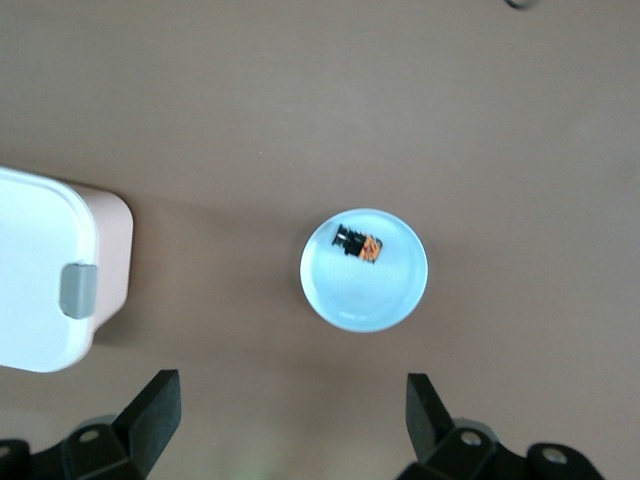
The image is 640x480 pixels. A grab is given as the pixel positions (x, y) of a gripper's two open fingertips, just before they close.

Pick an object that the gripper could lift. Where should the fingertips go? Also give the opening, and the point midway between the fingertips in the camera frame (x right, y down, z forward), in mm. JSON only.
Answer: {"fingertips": [[367, 265], [380, 206]], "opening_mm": 88, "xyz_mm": [75, -7, 563]}

